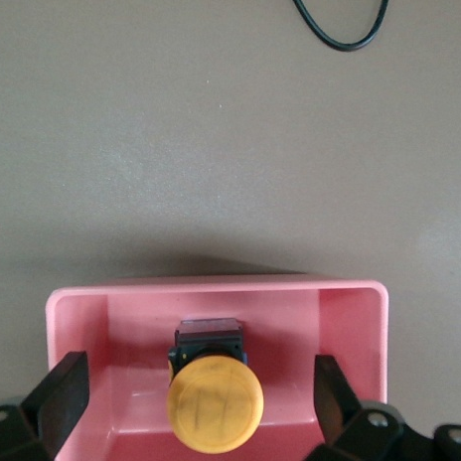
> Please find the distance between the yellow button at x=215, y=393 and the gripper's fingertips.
About 1.6 cm.
